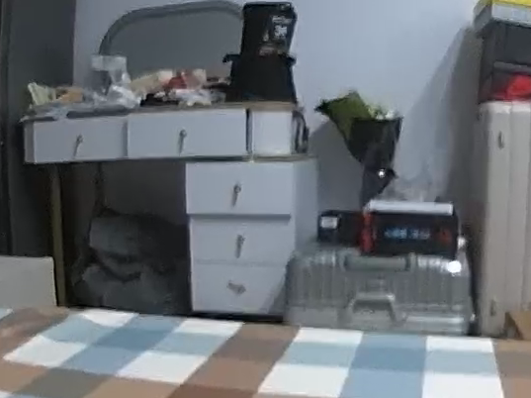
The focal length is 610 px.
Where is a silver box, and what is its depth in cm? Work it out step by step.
Pixel: (340, 286)
Edges: (287, 287), (471, 287)
Size in pixels = 471 - 287 = 184 px
Actual size ≈ 46.4 cm
Distance from the camera = focal length * actual size / size in pixels = 610 * 46.4 / 184 = 153.8 cm
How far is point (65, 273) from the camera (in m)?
2.090
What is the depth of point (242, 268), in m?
1.824
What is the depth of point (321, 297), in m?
1.546
